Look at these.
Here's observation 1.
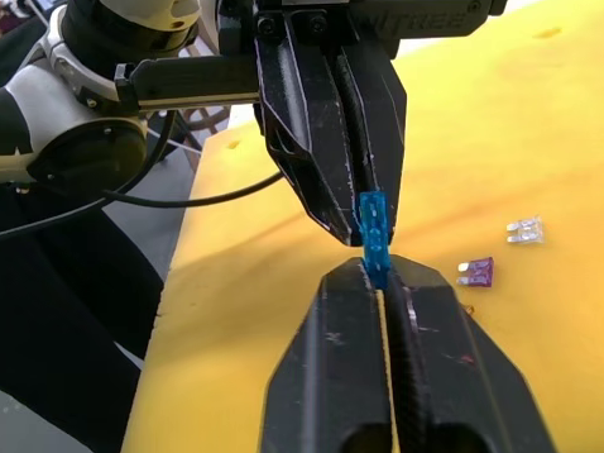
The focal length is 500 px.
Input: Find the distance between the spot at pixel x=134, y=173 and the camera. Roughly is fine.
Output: 28 centimetres
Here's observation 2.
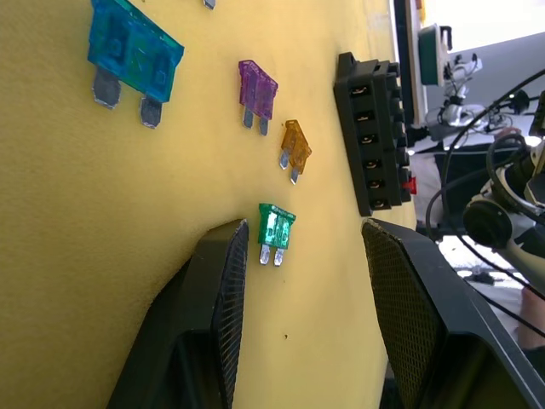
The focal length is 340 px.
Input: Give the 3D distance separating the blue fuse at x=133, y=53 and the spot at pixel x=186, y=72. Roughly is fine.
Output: 2 centimetres
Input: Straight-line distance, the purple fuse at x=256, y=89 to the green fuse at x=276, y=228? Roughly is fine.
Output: 5 centimetres
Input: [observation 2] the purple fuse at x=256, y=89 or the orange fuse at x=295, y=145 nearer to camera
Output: The purple fuse
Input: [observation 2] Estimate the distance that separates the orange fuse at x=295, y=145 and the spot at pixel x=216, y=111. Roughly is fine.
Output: 5 centimetres
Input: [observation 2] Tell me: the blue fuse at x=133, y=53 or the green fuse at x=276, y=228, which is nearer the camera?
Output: The blue fuse
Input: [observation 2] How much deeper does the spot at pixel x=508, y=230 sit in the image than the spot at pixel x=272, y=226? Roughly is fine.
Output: 28 centimetres
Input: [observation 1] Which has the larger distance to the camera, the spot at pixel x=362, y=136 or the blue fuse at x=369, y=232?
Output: The spot at pixel x=362, y=136
